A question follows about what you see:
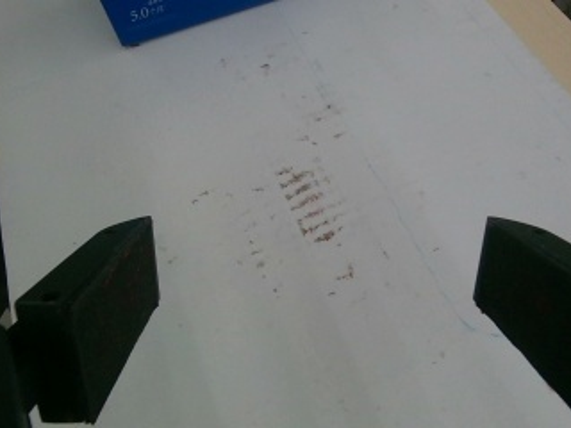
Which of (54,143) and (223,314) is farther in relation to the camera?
(54,143)

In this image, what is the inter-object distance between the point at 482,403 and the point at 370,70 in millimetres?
290

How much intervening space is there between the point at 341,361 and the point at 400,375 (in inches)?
1.60

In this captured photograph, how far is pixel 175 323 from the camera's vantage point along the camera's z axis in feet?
0.913

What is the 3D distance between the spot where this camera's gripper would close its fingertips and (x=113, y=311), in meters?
0.057

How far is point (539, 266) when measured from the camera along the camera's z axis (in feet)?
0.250

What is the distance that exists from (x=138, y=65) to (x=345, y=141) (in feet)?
0.706

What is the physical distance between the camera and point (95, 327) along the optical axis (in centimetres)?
6.9

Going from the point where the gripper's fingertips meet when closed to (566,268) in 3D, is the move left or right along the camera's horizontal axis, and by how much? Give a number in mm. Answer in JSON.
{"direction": "right", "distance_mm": 44}

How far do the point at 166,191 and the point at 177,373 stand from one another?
0.464ft

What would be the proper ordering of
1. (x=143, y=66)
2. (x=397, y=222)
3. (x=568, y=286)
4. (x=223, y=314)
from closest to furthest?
(x=568, y=286), (x=223, y=314), (x=397, y=222), (x=143, y=66)

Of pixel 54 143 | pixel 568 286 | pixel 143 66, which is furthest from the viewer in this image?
pixel 143 66

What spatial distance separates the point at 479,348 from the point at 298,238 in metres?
0.149

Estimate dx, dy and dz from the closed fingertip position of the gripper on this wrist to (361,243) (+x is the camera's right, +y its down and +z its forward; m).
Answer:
(0.051, 0.016, 0.189)

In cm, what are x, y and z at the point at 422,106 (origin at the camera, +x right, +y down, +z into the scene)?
(12.4, -9.8, 35.3)

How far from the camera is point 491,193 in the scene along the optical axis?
0.318 meters

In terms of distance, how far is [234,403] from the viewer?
25.8cm

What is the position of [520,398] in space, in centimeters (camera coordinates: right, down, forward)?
(15.6, 12.3, 25.9)

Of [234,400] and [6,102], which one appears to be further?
[6,102]

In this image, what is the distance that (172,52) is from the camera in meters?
0.380

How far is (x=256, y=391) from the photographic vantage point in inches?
10.27

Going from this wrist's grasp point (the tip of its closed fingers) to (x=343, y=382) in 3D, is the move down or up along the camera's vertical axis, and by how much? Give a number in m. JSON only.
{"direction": "down", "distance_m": 0.108}

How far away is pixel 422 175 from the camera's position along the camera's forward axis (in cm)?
32.5

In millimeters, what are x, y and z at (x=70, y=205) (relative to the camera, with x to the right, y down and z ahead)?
(-177, -7, 315)

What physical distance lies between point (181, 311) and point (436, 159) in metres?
0.240

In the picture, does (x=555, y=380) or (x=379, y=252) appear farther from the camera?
(x=379, y=252)

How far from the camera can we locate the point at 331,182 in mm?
322
